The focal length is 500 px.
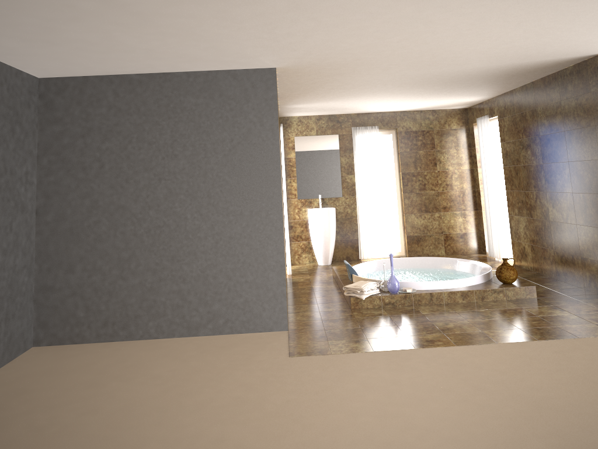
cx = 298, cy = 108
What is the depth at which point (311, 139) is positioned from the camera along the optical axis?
878cm

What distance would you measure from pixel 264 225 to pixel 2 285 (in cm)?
224

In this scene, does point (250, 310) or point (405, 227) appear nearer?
point (250, 310)

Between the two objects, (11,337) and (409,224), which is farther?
(409,224)

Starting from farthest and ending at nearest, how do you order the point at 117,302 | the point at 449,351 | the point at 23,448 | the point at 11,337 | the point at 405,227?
the point at 405,227
the point at 117,302
the point at 11,337
the point at 449,351
the point at 23,448

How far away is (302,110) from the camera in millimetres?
8211

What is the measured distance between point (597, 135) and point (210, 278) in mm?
4217

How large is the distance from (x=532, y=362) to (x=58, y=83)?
4.72 m

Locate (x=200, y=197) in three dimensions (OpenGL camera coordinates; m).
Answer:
(-0.94, -0.85, -4.84)

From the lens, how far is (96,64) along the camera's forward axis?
4.56 metres

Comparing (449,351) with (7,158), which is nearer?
(449,351)

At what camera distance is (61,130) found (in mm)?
4892

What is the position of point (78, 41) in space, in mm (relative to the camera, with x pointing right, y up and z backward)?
(-1680, 506, -3846)

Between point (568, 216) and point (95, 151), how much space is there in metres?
5.30

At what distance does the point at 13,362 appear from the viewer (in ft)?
13.8

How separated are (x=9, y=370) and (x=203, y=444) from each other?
2225 millimetres

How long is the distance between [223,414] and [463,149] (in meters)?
6.79

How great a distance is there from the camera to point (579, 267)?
574 centimetres

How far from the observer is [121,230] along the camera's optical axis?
188 inches

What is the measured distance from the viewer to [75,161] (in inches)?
191

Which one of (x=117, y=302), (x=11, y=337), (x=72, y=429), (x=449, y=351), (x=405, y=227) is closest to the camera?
(x=72, y=429)

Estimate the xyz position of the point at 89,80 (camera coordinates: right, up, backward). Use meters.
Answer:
(-2.07, 0.27, -4.97)

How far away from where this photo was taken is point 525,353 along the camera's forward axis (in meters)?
3.78
